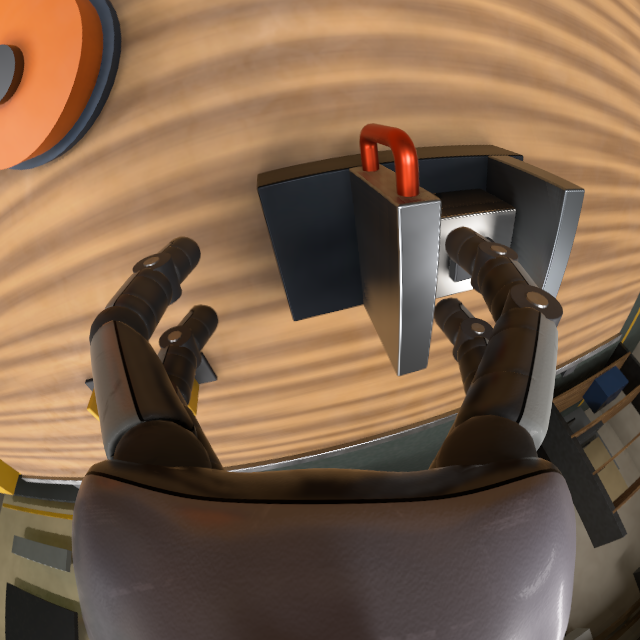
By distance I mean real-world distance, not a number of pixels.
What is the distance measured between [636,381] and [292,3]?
4.73 metres

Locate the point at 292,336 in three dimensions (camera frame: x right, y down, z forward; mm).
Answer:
(-33, 20, 362)

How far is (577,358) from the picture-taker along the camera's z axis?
0.58 m

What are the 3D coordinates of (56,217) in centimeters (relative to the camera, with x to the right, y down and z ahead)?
(-25.9, -10.1, 21.0)

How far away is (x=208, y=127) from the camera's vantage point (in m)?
0.20

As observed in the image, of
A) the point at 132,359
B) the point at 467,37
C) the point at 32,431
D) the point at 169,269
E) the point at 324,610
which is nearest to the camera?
the point at 324,610

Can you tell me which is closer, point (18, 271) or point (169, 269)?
point (169, 269)

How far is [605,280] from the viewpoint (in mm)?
425

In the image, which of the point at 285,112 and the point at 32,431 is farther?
the point at 32,431

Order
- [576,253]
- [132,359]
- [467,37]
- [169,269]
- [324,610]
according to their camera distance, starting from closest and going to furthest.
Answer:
[324,610]
[132,359]
[169,269]
[467,37]
[576,253]

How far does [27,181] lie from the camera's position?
0.18m

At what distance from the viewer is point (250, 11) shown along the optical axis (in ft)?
0.48

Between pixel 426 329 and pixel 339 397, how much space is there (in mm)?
293

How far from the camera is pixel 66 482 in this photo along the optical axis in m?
0.53

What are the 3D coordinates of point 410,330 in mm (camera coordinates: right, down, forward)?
(57, 7, 189)

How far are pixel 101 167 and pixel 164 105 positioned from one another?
79 mm

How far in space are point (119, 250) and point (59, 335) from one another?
0.547 feet

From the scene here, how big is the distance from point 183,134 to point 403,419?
1.825ft

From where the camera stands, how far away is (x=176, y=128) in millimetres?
197

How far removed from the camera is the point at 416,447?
8.866ft

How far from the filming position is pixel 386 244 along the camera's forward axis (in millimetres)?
168

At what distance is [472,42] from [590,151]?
0.787ft

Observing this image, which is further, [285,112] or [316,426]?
[316,426]
